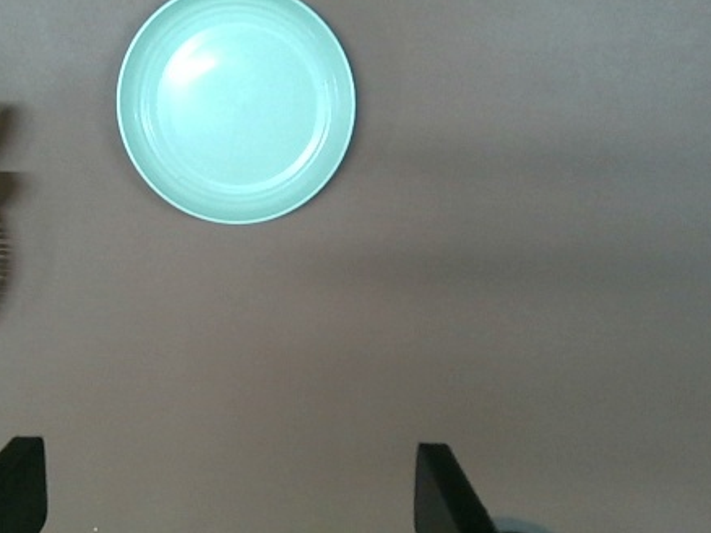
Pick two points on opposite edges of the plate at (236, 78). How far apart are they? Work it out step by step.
Real span ≈ 19.8 cm
Opposite edges: (117, 103), (354, 103)
Span in pixels = 354 - 117 = 237 px
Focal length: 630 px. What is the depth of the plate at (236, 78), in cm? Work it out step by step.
Depth = focal length × real span / span in pixels = 630 × 19.8 / 237 = 52.6 cm
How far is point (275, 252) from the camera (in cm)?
58.2
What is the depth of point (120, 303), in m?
0.593
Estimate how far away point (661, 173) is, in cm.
56.9
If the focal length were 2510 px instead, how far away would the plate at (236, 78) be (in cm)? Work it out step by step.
Depth = focal length × real span / span in pixels = 2510 × 19.8 / 237 = 209.7 cm
